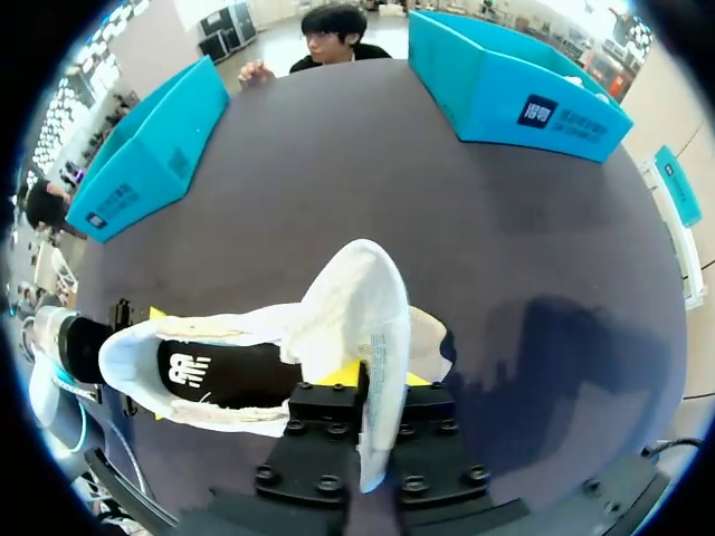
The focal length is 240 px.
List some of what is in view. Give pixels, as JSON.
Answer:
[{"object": "tongue", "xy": [360, 296]}]

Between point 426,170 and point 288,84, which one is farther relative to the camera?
point 288,84

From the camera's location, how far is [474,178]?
0.24m

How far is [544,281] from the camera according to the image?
204 mm

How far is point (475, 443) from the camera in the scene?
0.527ft

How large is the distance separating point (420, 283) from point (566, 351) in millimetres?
185

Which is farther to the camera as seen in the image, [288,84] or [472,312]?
[288,84]

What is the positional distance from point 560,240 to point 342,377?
0.28m

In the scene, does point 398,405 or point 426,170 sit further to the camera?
point 426,170

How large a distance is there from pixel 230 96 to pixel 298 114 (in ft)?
0.92

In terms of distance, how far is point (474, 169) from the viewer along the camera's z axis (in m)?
0.25

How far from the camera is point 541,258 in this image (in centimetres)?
21.2

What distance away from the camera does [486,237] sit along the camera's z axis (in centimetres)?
22.1

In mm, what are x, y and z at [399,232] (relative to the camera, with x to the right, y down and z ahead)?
(25, -41, 225)

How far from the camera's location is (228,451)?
0.526 ft

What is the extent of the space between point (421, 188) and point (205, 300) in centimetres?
27.1

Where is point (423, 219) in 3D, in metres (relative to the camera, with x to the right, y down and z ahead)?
(0.051, -0.056, 0.229)

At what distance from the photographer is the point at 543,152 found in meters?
0.26
